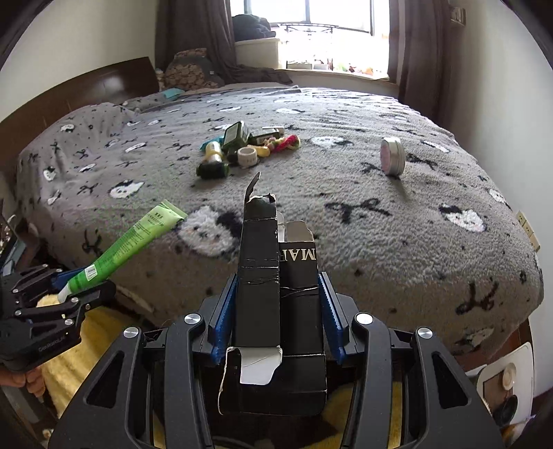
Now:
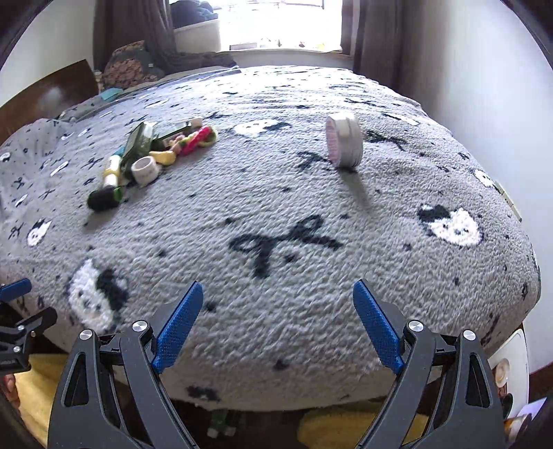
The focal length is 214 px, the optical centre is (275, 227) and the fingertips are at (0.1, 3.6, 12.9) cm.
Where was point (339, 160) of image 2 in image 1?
[389, 170]
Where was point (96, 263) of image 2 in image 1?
[215, 208]
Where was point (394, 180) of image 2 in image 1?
[425, 187]
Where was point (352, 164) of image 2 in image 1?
[397, 173]
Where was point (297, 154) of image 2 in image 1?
[360, 163]
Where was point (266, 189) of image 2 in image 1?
[343, 180]
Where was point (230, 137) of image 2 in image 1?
[309, 145]
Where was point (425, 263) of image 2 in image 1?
[442, 232]
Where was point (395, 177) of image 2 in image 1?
[425, 185]
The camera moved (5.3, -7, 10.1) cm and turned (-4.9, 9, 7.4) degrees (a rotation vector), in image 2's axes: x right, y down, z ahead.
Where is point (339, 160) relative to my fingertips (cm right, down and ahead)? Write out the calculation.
In image 1: (389, 170)
Lens distortion: too large to triangulate
Depth by eye ≈ 22.2 cm
Right of the camera ≈ 7.1 cm
Down from the camera ≈ -7.5 cm
From the fingertips = (right, down, depth) − fingertips = (7.1, -7.5, 22.2) − (0.1, 3.6, 12.9) = (7.0, -11.1, 9.3) cm
Between the fingers? no
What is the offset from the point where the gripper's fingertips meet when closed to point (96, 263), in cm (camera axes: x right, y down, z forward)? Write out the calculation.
In image 1: (215, 208)
Lens distortion: too large to triangulate
Depth by eye ≈ 15.4 cm
Right of the camera ≈ -17.9 cm
Down from the camera ≈ 3.6 cm
From the fingertips = (right, down, depth) − fingertips = (-17.9, 3.6, 15.4) − (0.1, 3.6, 12.9) = (-18.0, 0.0, 2.5) cm
Between the fingers? no
